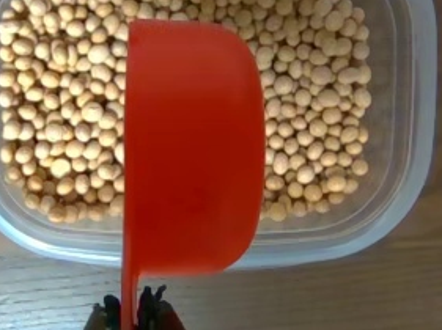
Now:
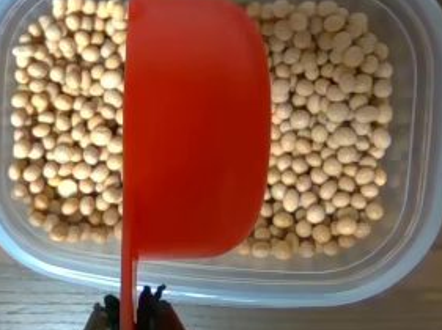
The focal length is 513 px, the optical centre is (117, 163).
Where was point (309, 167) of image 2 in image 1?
[295, 130]
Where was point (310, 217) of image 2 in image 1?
[301, 178]
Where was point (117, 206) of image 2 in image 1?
[112, 183]
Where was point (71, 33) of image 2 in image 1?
[55, 8]
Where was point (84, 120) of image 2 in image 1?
[73, 96]
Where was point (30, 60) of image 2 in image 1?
[14, 37]
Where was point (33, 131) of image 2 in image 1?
[20, 111]
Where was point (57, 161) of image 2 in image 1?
[48, 140]
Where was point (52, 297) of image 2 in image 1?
[38, 284]
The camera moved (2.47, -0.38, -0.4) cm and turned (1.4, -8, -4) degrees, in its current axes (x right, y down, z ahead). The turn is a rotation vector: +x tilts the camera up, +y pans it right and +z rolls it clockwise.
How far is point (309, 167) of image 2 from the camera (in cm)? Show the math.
In image 1: (295, 130)
Lens distortion: small
Corrected for the turn = (295, 130) rotated by (-1.4, 8, 4) degrees = (381, 157)
Disparity in x = 381 - 309 = 72 px
Pixels from centre = 381 - 117 = 264 px
Depth = (focal length · move right - pixels from centre · move ahead) / disparity = (513 · 2.47 - 264 · (-0.4)) / 72 = (1267.11 - (-105.6)) / 72 = 1372.71 / 72 = 19.1 cm
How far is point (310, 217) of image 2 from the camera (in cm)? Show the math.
In image 1: (301, 178)
Lens distortion: small
Corrected for the turn = (301, 178) rotated by (-1.4, 8, 4) degrees = (385, 208)
Disparity in x = 385 - 310 = 75 px
Pixels from centre = 385 - 117 = 268 px
Depth = (focal length · move right - pixels from centre · move ahead) / disparity = (513 · 2.47 - 268 · (-0.4)) / 75 = (1267.11 - (-107.2)) / 75 = 1374.31 / 75 = 18.3 cm
